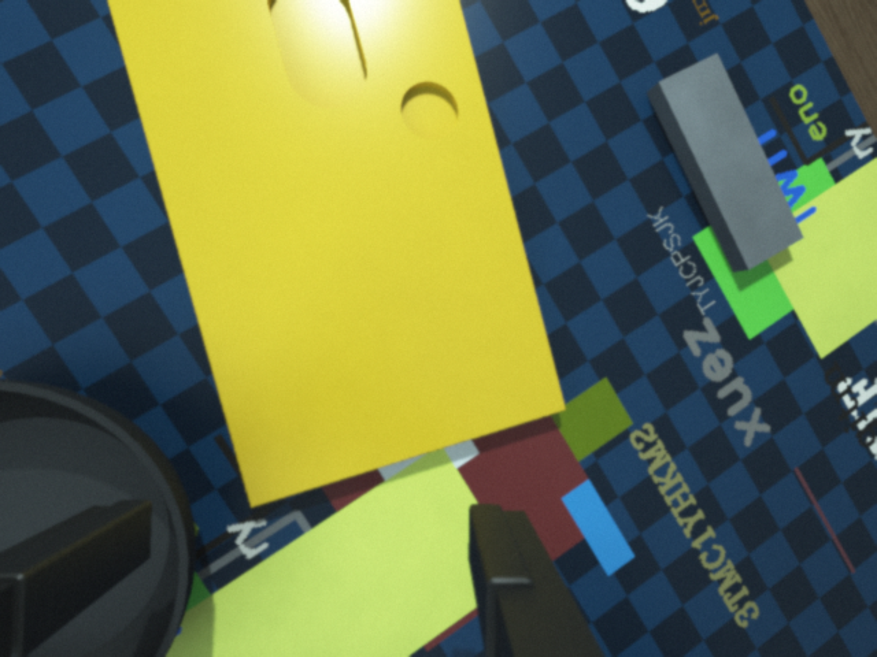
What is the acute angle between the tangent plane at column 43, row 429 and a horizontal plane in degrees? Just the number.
0
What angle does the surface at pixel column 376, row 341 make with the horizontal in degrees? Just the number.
0
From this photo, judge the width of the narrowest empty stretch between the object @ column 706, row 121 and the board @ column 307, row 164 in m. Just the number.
0.07
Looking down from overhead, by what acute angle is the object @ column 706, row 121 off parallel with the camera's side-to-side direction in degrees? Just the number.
62
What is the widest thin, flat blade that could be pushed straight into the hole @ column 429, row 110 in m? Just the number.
0.02
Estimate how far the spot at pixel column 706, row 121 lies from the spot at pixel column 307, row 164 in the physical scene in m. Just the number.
0.16
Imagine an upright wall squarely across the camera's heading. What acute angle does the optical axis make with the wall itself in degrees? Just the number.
9
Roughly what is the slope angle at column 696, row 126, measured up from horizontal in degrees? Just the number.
0
